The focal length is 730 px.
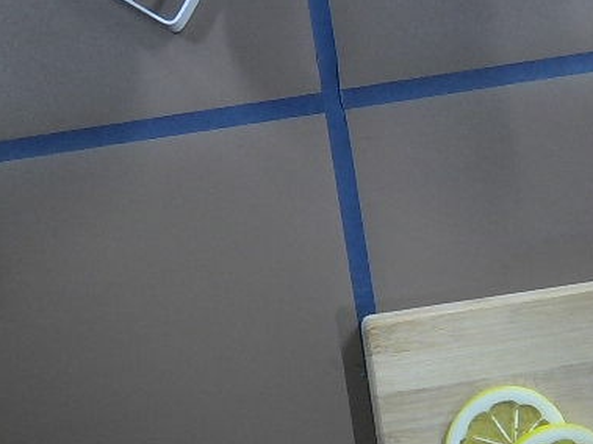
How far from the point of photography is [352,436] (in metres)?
0.361

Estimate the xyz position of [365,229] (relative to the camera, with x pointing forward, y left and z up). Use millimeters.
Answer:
(363, -34, -4)

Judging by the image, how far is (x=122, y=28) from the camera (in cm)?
36.7

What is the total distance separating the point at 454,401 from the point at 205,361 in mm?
124

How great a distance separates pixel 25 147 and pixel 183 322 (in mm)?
116

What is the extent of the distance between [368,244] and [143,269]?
11.3 centimetres

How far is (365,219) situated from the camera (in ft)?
1.191

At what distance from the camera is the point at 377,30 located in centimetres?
36.4

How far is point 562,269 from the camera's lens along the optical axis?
0.360 m

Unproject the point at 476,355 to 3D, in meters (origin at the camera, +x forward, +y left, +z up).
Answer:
(0.348, -0.087, -0.065)

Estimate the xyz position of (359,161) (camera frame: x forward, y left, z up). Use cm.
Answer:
(36.3, -3.1, 3.0)

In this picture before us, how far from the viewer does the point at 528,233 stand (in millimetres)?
361

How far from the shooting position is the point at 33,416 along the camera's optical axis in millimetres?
365

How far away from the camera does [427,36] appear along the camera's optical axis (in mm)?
364

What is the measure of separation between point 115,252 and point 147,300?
2.9cm

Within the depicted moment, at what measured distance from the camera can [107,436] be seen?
36.4 centimetres

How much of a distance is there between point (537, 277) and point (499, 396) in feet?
0.207

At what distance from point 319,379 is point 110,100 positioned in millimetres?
173
